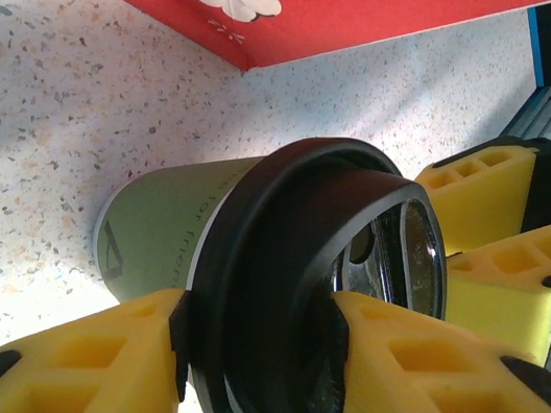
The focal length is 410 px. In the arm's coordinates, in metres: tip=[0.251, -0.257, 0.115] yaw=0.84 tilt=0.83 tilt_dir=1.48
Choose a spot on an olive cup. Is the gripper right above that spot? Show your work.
Olive cup: at (163, 225)
Going straight down, the gripper lands at: (257, 311)
Error right in the picture ≈ -0.003 m
Error up in the picture ≈ 0.015 m
Picture right, in the arm's axes = (cos(yaw), sin(yaw)) = (cos(0.84), sin(0.84)) = (0.667, 0.745)
Picture up, in the arm's axes = (-sin(yaw), cos(yaw)) = (-0.745, 0.667)
Move = error right × picture right + error up × picture up = -0.003 × (0.667, 0.745) + 0.015 × (-0.745, 0.667) = (-0.013, 0.008) m
Target = tip + move = (0.251, -0.257) + (-0.013, 0.008) = (0.238, -0.249) m
Distance to move = √((-0.013)² + 0.008²) = 0.015 m
Lined up (within 0.02 m)? 0.015 < 0.02, so yes
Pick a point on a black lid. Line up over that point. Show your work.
Black lid: at (278, 246)
Going straight down, the gripper lands at: (257, 311)
Error right in the picture ≈ -0.002 m
Error up in the picture ≈ 0.017 m
Picture right, in the arm's axes = (cos(yaw), sin(yaw)) = (cos(0.84), sin(0.84)) = (0.667, 0.745)
Picture up, in the arm's axes = (-sin(yaw), cos(yaw)) = (-0.745, 0.667)
Move = error right × picture right + error up × picture up = -0.002 × (0.667, 0.745) + 0.017 × (-0.745, 0.667) = (-0.014, 0.010) m
Target = tip + move = (0.251, -0.257) + (-0.014, 0.010) = (0.237, -0.247) m
Distance to move = √((-0.014)² + 0.010²) = 0.017 m
Lined up to begin with (within 0.02 m)? 0.017 < 0.02, so yes
